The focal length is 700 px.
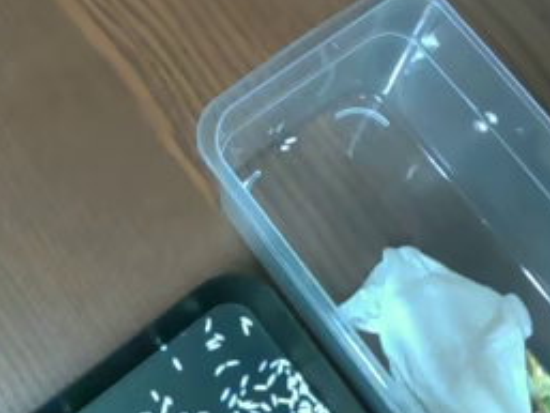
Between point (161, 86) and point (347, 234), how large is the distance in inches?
5.28

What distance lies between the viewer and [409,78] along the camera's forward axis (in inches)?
15.40

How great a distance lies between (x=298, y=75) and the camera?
0.31m

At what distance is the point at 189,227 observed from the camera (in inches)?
14.86

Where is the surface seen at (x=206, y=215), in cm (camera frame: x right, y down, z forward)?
(-3.7, 0.4, 38.0)

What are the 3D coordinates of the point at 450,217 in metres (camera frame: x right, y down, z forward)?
(0.100, 0.006, 0.395)

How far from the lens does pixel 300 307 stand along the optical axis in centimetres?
37.1

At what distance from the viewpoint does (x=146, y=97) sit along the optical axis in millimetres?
392

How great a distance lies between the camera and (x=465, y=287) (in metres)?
0.37

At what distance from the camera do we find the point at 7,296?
357 millimetres

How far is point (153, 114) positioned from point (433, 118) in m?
0.16

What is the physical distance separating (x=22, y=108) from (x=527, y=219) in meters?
0.29

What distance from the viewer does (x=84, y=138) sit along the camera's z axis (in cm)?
38.2

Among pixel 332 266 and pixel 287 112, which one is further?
pixel 332 266

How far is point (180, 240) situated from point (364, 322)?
10.6 centimetres

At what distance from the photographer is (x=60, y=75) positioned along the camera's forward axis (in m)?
0.39

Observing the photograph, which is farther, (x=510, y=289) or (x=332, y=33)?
(x=510, y=289)

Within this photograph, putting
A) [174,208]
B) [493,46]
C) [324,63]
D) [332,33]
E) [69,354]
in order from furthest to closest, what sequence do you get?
[493,46]
[174,208]
[69,354]
[324,63]
[332,33]

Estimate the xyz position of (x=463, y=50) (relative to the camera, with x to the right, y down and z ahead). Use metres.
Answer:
(0.096, -0.080, 0.348)

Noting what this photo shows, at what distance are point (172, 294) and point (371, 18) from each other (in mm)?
173

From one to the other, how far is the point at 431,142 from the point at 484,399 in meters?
0.14

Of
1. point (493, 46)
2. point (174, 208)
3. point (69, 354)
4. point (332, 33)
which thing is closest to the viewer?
point (332, 33)

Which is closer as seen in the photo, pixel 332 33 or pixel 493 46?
pixel 332 33
